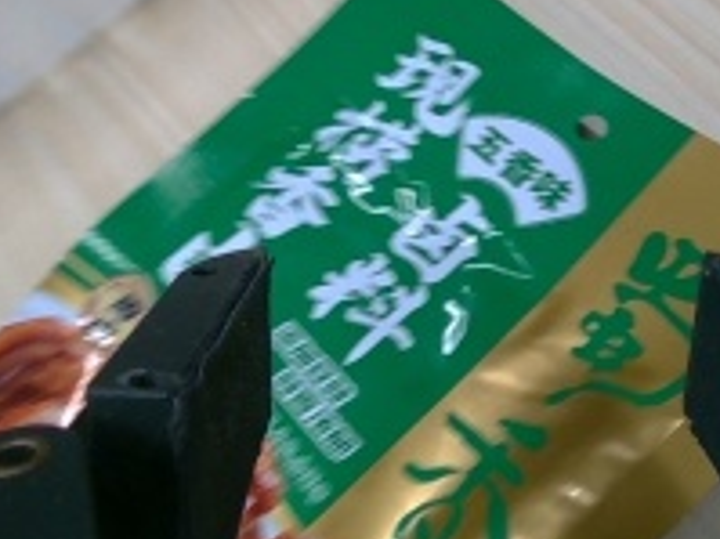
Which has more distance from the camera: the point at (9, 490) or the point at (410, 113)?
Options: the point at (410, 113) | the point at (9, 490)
the point at (410, 113)
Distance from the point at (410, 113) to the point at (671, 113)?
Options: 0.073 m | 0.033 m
0.073 m
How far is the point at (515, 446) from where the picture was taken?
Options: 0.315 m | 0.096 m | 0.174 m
0.174 m
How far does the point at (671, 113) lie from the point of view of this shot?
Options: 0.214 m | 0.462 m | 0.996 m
0.214 m
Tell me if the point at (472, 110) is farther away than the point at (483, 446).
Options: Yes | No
Yes
